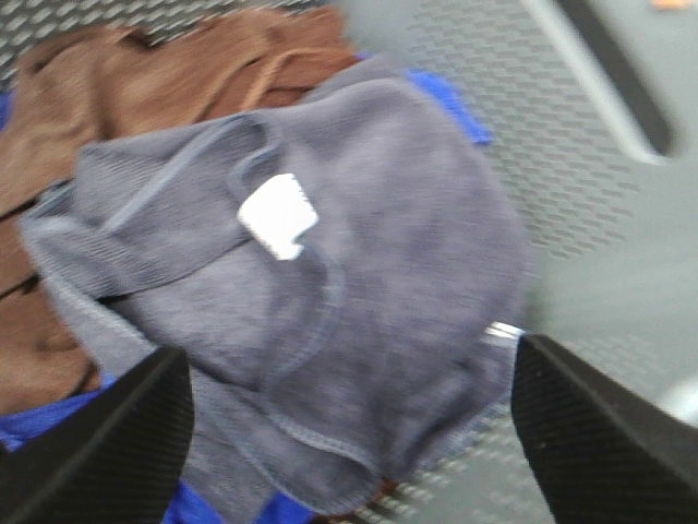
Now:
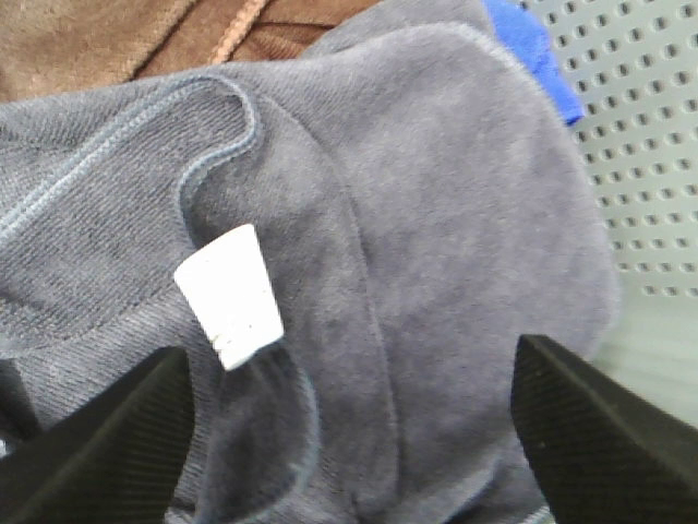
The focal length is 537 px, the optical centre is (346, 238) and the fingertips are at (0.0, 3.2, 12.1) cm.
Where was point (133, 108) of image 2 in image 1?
[200, 136]
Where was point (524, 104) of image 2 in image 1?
[440, 124]
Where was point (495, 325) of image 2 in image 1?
[446, 273]
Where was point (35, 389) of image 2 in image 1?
[150, 313]
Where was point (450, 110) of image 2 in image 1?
[393, 131]
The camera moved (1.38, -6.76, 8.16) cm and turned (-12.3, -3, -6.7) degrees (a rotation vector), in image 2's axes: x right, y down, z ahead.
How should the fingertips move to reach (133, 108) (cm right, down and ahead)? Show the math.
Same point in image 1: (200, 136)
Lens distortion: small
Corrected for the turn = (200, 136) rotated by (12.3, 3, 6.7) degrees = (241, -4)
Parallax in y = -4 - 108 = -112 px
Pixels from centre = -4 - 238 = -242 px
Depth = (focal length × move down - pixels from centre × move ahead) / parallax = (537 × (-6.76) - (-242) × 8.16) / (-112) = (-3630.12 - (-1974.72)) / (-112) = -1655.4 / (-112) = 14.8 cm
Right of the camera = (x - centre x) × depth / focal length = (133 - 346) × 14.8 / 537 = -5.9 cm
Down from the camera = (y - centre y) × depth / focal length = (108 - 238) × 14.8 / 537 = -3.6 cm
From the fingertips = (right, down, depth) - fingertips = (-5.9, -3.6, 14.8) - (0.0, 3.2, 12.1) = (-5.9, -6.8, 2.7) cm
If I closed now, would that point be between the fingertips? no
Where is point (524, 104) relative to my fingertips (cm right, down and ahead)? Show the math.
Same point in image 1: (440, 124)
Lens distortion: small
Corrected for the turn = (440, 124) rotated by (12.3, 3, 6.7) degrees = (498, 9)
Parallax in y = 9 - 104 = -95 px
Pixels from centre = 9 - 238 = -229 px
Depth = (focal length × move down - pixels from centre × move ahead) / parallax = (537 × (-6.76) - (-229) × 8.16) / (-95) = (-3630.12 - (-1868.64)) / (-95) = -1761.48 / (-95) = 18.5 cm
Right of the camera = (x - centre x) × depth / focal length = (524 - 346) × 18.5 / 537 = 6.1 cm
Down from the camera = (y - centre y) × depth / focal length = (104 - 238) × 18.5 / 537 = -4.6 cm
From the fingertips = (right, down, depth) - fingertips = (6.1, -4.6, 18.5) - (0.0, 3.2, 12.1) = (6.1, -7.8, 6.4) cm
If I closed now, would that point be between the fingertips? no
